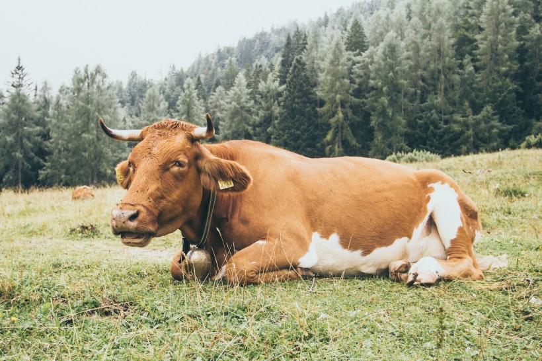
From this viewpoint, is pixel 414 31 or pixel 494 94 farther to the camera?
pixel 414 31

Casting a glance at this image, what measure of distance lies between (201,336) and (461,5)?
74.4 meters

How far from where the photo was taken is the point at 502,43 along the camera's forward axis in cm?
4431

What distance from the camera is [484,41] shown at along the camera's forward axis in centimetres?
4525

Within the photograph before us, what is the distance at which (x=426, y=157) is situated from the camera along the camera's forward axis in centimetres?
2591

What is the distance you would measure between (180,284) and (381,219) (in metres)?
2.47

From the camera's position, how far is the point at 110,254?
6.37 m

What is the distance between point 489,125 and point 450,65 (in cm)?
936

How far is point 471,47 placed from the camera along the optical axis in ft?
163

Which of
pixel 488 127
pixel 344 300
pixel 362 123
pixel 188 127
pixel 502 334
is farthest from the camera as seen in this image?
pixel 362 123

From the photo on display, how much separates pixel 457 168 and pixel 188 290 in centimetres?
1485

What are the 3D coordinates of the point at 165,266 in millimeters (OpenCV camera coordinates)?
(-1374, 1116, 5277)

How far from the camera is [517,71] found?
43250mm

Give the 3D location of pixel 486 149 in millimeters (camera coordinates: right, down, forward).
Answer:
(21373, -3053, 40219)

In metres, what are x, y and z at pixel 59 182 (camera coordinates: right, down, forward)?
(-26.52, 0.29, 50.69)

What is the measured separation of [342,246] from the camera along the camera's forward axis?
186 inches

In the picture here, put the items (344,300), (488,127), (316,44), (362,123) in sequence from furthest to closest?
(316,44)
(362,123)
(488,127)
(344,300)

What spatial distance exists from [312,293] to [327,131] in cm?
4587

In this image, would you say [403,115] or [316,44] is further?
[316,44]

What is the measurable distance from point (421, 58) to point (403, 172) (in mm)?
47816

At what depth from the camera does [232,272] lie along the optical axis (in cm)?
402

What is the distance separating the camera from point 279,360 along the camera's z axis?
7.88ft

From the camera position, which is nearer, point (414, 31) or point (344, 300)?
point (344, 300)
